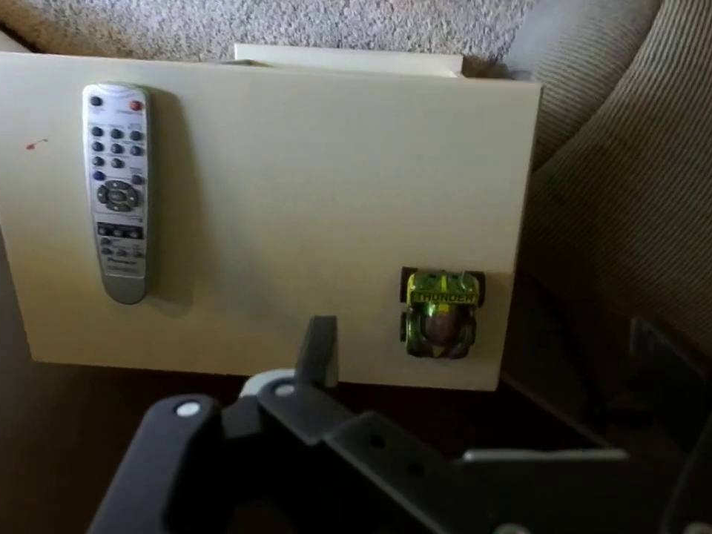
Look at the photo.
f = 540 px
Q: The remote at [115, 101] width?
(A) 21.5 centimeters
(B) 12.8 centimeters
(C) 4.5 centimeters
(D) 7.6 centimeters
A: (C) 4.5 centimeters
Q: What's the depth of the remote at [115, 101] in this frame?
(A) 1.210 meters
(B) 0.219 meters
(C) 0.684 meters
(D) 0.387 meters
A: (D) 0.387 meters
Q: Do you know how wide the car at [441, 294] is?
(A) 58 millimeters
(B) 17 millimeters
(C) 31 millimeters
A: (A) 58 millimeters
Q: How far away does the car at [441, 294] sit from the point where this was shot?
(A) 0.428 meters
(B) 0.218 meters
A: (A) 0.428 meters
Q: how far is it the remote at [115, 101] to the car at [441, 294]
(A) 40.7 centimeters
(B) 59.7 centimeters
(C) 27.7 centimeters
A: (C) 27.7 centimeters
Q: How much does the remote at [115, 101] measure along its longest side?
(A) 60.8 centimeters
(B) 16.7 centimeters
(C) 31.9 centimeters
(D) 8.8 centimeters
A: (B) 16.7 centimeters
